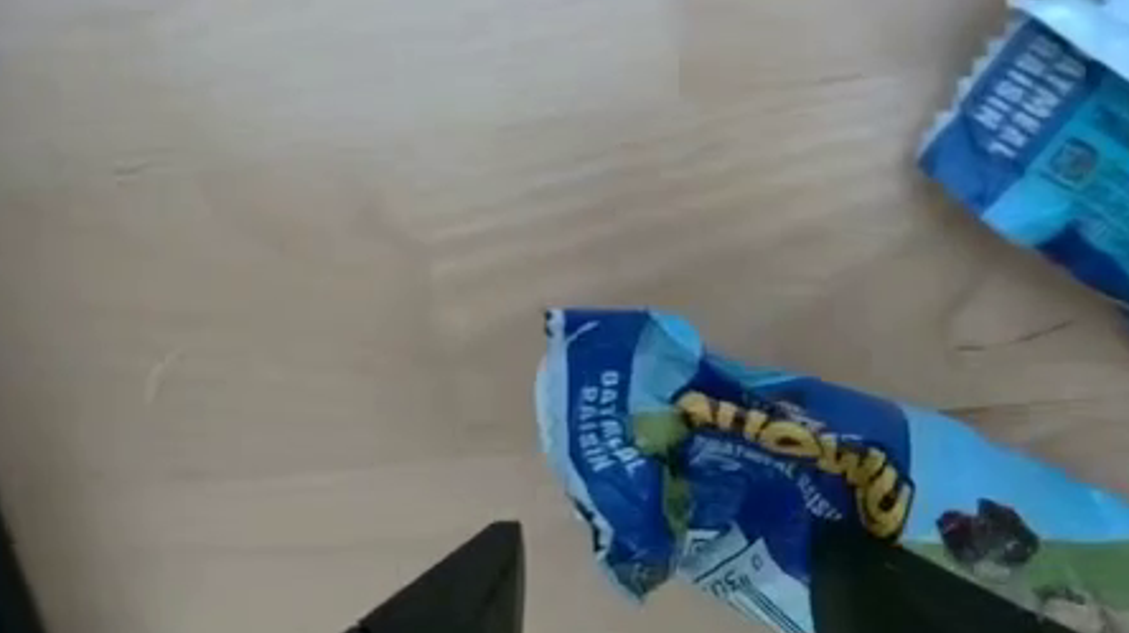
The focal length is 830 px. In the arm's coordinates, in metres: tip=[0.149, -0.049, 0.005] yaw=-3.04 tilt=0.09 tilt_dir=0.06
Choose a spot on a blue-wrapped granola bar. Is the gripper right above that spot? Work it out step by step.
Blue-wrapped granola bar: at (743, 484)
Where the gripper would land: (660, 543)
Offset right in the image ≈ 0.010 m
Offset up in the image ≈ 0.012 m
Image right, in the arm's axes = (cos(yaw), sin(yaw)) = (cos(-3.04), sin(-3.04)) = (-0.995, -0.101)
Image up, in the arm's axes = (-sin(yaw), cos(yaw)) = (0.101, -0.995)
Move = offset right · image right + offset up · image up = 0.010 · (-0.995, -0.101) + 0.012 · (0.101, -0.995) = (-0.009, -0.013) m
Target = tip + move = (0.149, -0.049) + (-0.009, -0.013) = (0.140, -0.062) m
Distance to move = √((-0.009)² + (-0.013)²) = 0.016 m
Lined up (within 0.02 m)? 0.016 < 0.02, so yes
